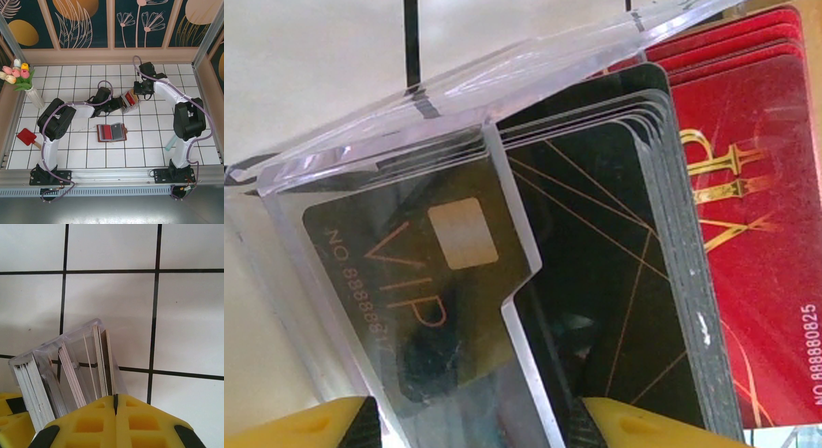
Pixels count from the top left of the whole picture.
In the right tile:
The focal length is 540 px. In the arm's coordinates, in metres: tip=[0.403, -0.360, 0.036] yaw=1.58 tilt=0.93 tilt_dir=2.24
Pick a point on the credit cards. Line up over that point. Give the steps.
Credit cards: pixel (742, 237)
Spot straight below the gripper: (381, 395)
Error right in the image: about 0.047 m
Error up in the image: about 0.033 m
Image right, in the arm's axes = (cos(yaw), sin(yaw)) = (cos(1.58), sin(1.58)) = (-0.009, 1.000)
Image up, in the arm's axes = (-sin(yaw), cos(yaw)) = (-1.000, -0.009)
Move = error right * image right + error up * image up = 0.047 * (-0.009, 1.000) + 0.033 * (-1.000, -0.009) = (-0.033, 0.047) m
Goal = tip + move = (0.403, -0.360) + (-0.033, 0.047) = (0.370, -0.313) m
Distance to move = sqrt((-0.033)^2 + 0.047^2) = 0.057 m
Lined up to begin with (within 0.02 m)? 0.057 >= 0.02, so no
